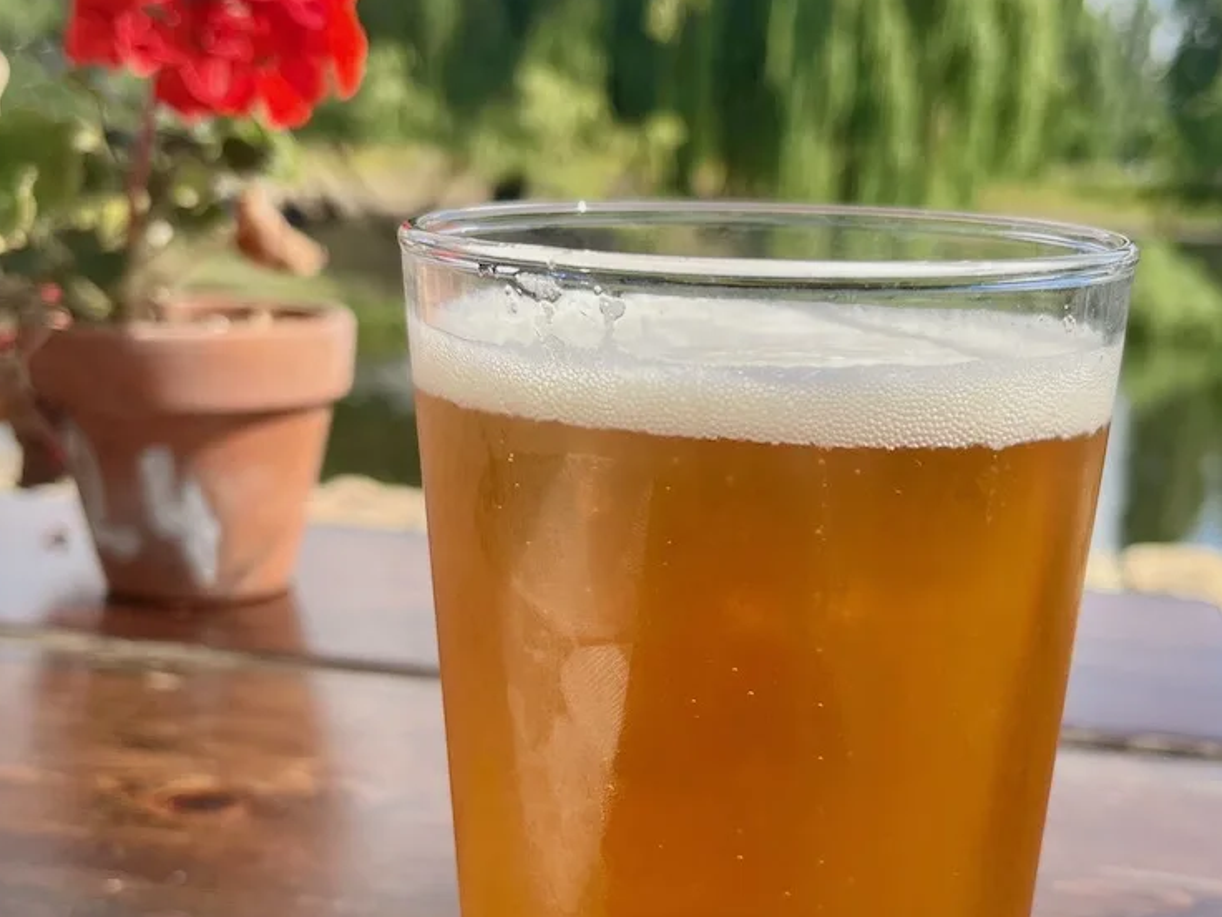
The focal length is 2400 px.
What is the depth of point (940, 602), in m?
0.293
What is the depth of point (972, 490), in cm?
29.2
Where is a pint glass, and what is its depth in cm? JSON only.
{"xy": [751, 773], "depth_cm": 29.3}
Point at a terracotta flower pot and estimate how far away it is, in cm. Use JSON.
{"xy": [196, 441], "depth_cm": 67.2}
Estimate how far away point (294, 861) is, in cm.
48.4
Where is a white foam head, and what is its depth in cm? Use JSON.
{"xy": [769, 367], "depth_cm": 28.5}
